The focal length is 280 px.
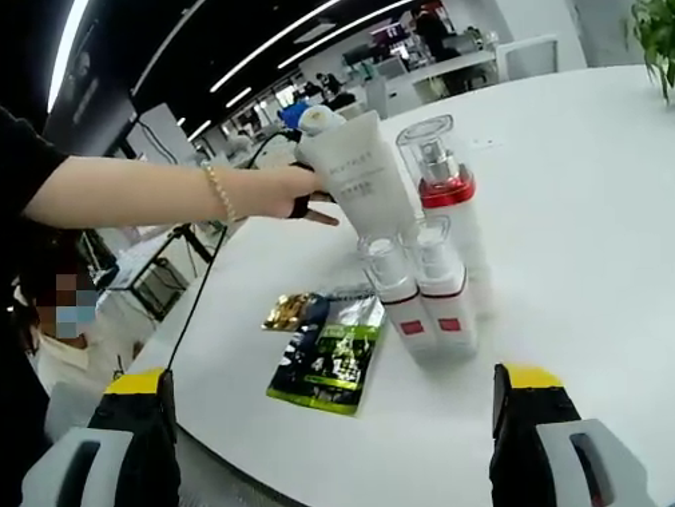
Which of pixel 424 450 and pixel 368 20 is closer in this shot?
pixel 424 450

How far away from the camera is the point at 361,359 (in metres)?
0.255

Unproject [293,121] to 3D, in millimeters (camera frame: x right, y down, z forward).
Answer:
(-463, -1397, 2738)

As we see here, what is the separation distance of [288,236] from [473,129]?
0.498m

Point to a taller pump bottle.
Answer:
[449,213]

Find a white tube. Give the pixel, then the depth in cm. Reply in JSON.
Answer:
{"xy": [362, 173], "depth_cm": 19.0}

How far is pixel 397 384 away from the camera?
0.218 m

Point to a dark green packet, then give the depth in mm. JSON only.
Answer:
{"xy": [333, 353], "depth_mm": 275}

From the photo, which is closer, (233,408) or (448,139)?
(448,139)

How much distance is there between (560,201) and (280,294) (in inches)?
16.44

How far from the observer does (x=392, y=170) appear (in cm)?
18.6

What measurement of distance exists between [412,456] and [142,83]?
4970 millimetres

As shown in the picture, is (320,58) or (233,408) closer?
(233,408)

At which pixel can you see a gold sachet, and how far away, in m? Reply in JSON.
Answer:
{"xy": [292, 311], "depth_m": 0.376}

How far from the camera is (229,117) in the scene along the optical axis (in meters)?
4.663

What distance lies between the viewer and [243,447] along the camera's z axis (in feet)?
0.745

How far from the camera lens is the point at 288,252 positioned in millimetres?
528

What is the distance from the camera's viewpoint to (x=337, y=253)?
43.6cm

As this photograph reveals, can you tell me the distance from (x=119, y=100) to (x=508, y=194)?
835 mm

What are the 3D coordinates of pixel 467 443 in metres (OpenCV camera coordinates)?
(0.091, 0.133, 0.149)

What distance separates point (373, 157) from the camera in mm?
182
